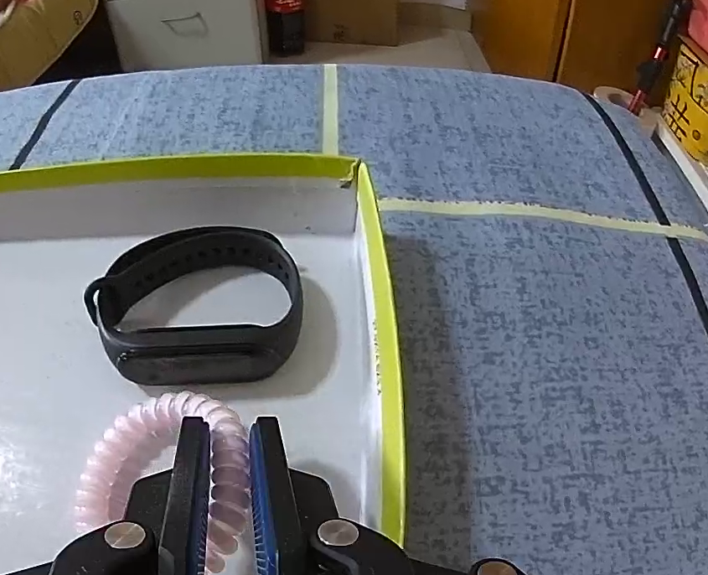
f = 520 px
Query: Is the spot at <664, 376> more distant from the camera than 7.2cm? (yes/no)
Result: Yes.
Query: how far is the spot at <276, 333> from the spot at <104, 224> in real life
A rough figure will do.
Result: The 3D distance between the spot at <104, 224> and the spot at <276, 333> comes to 9cm.
Query: what is distance of the spot at <324, 97> to the camera
A rough figure will do.
Result: The camera is separated from the spot at <324, 97> by 24cm.
Query: Tell me if the spot at <636, 127> is farther away than the spot at <239, 59>. (yes/no)
Result: No.
Query: Depth of the spot at <309, 555> from the viewer? A rough figure will do.
Result: The image puts the spot at <309, 555> at a depth of 7cm.
Query: What's the range from the camera to the spot at <276, 333>? A rough figure will do.
Result: The spot at <276, 333> is at a depth of 14cm.
Query: Determine the distance from the spot at <239, 59> to the spot at <309, 555>. A rough figure will do.
Result: A string stretched from the spot at <239, 59> to the spot at <309, 555> would measure 132cm.
